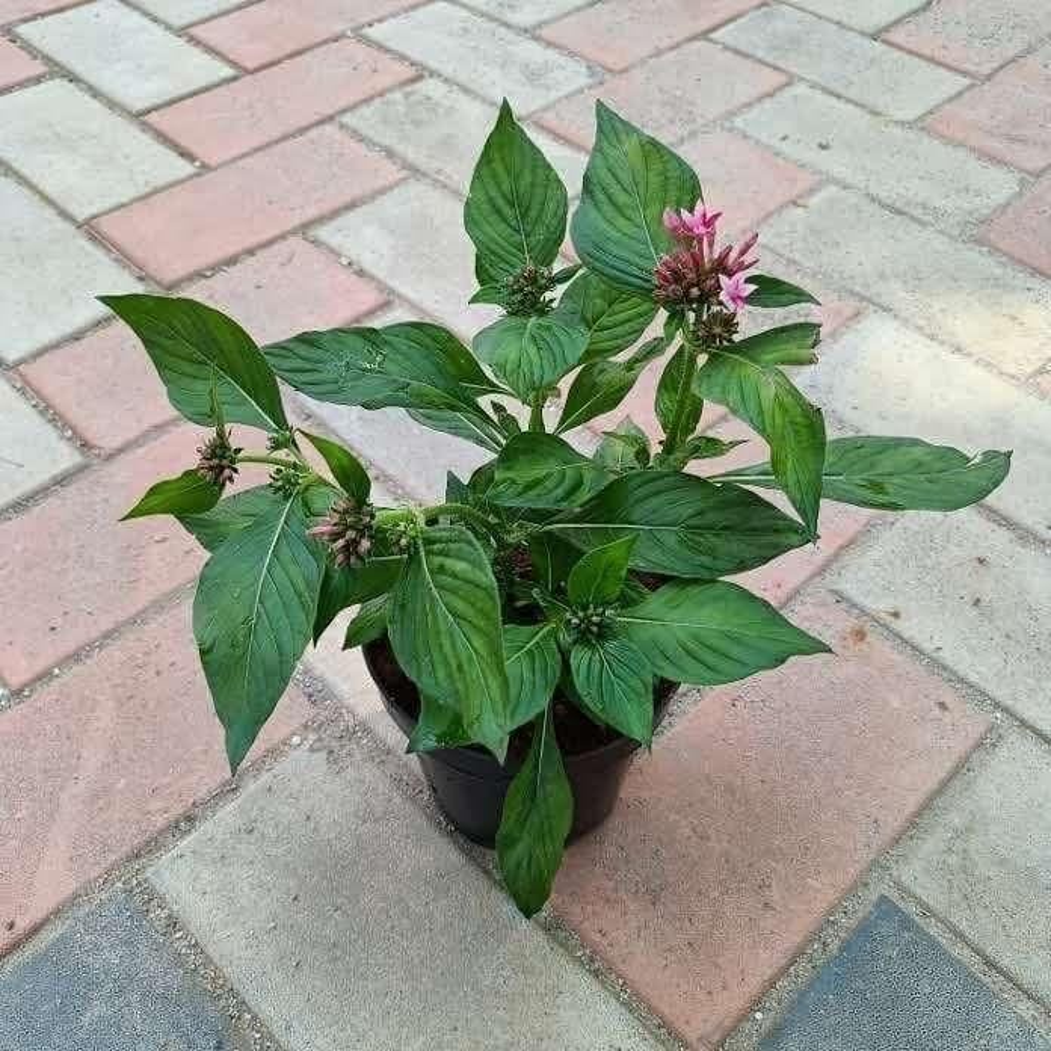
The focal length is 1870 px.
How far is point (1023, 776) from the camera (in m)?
0.81
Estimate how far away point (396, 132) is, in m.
1.16
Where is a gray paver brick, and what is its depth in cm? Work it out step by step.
Location: (881, 159)
Edge pixels: (754, 107), (1001, 204)
Size in the image = √((1001 − 754)² + (204 − 107)²) = 265 px
True size ≈ 16.2 cm
Depth = focal length × true size / size in the image = 1870 × 16.2 / 265 = 114.3 cm
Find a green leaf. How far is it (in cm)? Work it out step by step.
Location: (897, 474)
Edge pixels: (722, 474), (1006, 474)
Size in the image = 1006 − 722 = 284 px
True size ≈ 9.8 cm
Depth = focal length × true size / size in the image = 1870 × 9.8 / 284 = 64.5 cm
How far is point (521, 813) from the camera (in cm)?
67.0
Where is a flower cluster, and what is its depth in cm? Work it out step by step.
Location: (702, 265)
Edge pixels: (680, 210), (730, 313)
Size in the image = √((730 − 680)² + (313 − 210)²) = 114 px
True size ≈ 3.6 cm
Depth = focal length × true size / size in the image = 1870 × 3.6 / 114 = 59.1 cm
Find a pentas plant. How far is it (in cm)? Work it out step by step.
Location: (539, 502)
Edge pixels: (195, 604), (1004, 453)
Size in the image = √((1004 − 195)² + (604 − 453)²) = 823 px
True size ≈ 27.6 cm
Depth = focal length × true size / size in the image = 1870 × 27.6 / 823 = 62.7 cm
